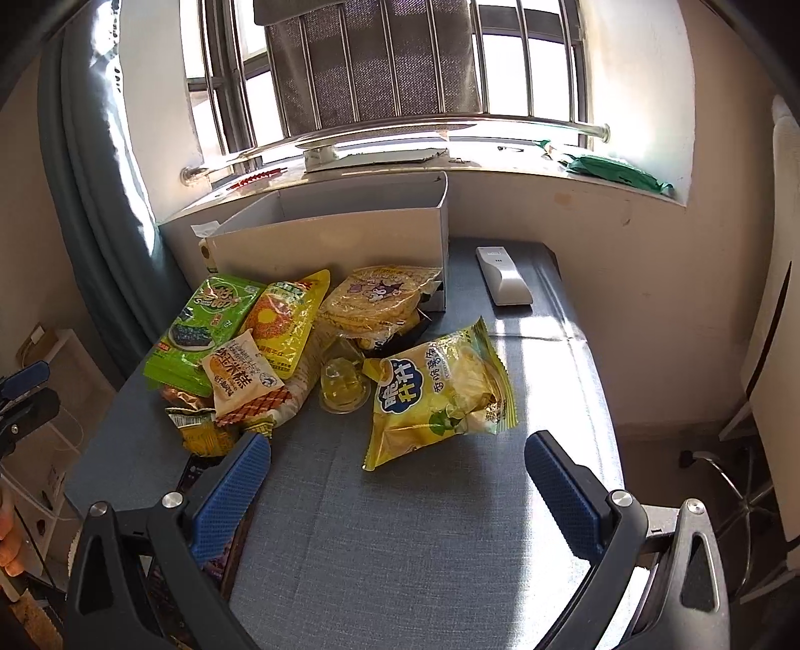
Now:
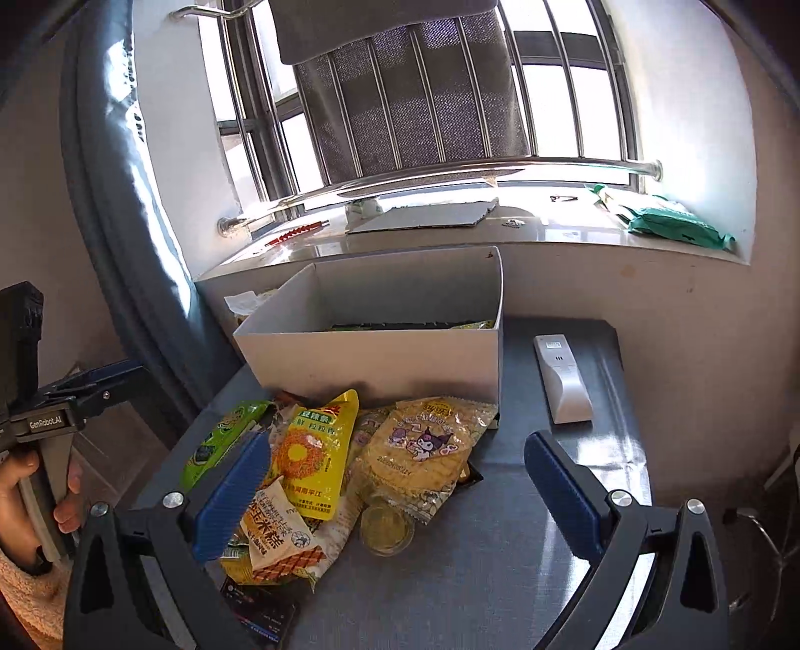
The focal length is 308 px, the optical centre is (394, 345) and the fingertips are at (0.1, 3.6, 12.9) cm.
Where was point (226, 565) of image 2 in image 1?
[188, 434]
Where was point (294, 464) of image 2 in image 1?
[262, 326]
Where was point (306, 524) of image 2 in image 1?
[271, 372]
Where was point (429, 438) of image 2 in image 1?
[383, 288]
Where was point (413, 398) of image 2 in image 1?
[369, 266]
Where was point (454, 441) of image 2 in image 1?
[404, 287]
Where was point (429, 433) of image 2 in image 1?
[383, 284]
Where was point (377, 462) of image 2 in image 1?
[336, 306]
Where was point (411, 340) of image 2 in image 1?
[367, 218]
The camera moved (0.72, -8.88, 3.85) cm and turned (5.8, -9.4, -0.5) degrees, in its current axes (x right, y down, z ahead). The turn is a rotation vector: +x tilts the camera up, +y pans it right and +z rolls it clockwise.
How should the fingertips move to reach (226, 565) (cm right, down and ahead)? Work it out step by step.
In image 1: (188, 434)
Lens distortion: too large to triangulate
Depth ≈ 16.8 cm
Right of the camera ≈ -13.1 cm
Down from the camera ≈ 17.2 cm
From the fingertips = (right, down, depth) - fingertips = (-13.1, 17.2, 16.8) - (0.1, 3.6, 12.9) = (-13.2, 13.6, 3.9) cm
Between the fingers? no
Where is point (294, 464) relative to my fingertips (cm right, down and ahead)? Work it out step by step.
In image 1: (262, 326)
Lens distortion: too large to triangulate
Depth ≈ 22.7 cm
Right of the camera ≈ -8.1 cm
Down from the camera ≈ 9.6 cm
From the fingertips = (right, down, depth) - fingertips = (-8.1, 9.6, 22.7) - (0.1, 3.6, 12.9) = (-8.2, 6.0, 9.8) cm
Between the fingers? no
